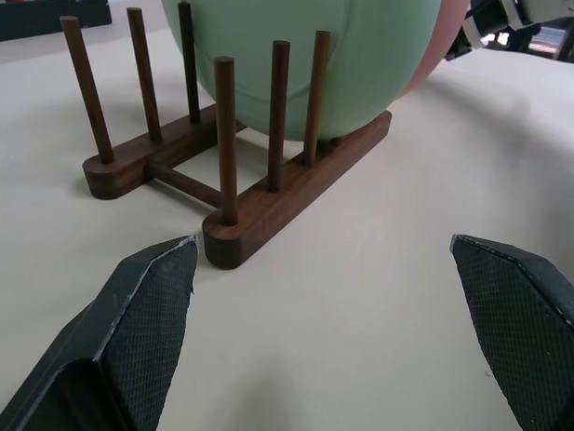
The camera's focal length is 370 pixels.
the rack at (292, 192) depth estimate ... 19.1 cm.
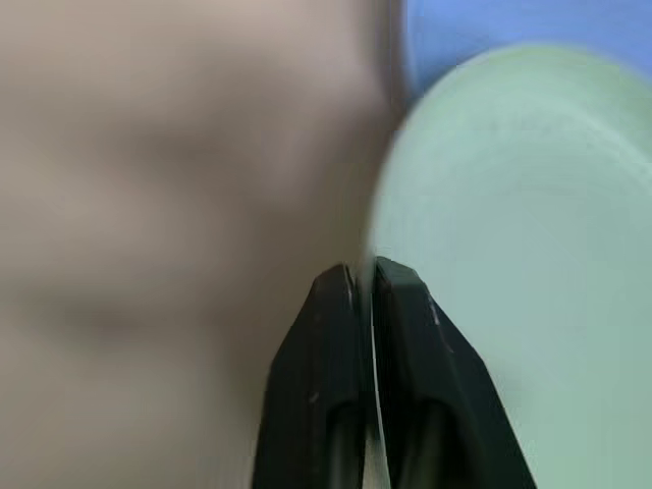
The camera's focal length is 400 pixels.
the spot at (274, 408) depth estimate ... 6.1 cm.
